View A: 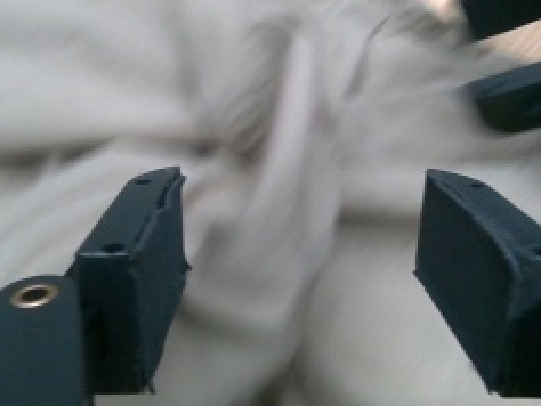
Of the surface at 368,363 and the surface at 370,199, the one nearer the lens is the surface at 368,363.
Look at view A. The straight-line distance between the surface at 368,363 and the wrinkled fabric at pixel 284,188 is 6.6 cm.
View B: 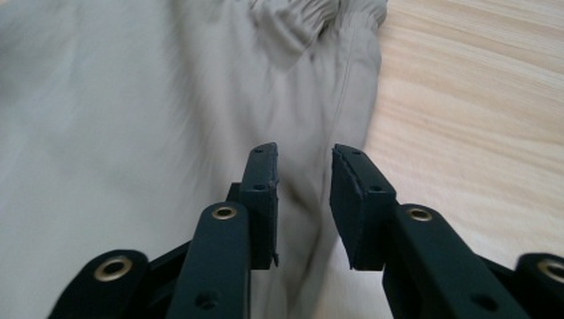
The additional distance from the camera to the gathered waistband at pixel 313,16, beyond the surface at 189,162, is 4.6 cm.
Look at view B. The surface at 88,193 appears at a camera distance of 13.9 cm.
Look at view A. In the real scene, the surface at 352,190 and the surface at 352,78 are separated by 5.9 cm, point to point.
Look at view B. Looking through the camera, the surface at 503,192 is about 13.9 cm away.
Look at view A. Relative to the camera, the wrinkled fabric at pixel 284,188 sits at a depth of 18.3 cm.
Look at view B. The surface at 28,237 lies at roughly 12.8 cm from the camera.
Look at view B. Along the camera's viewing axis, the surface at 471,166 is 14.6 cm out.
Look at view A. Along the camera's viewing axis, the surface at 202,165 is 19.2 cm out.
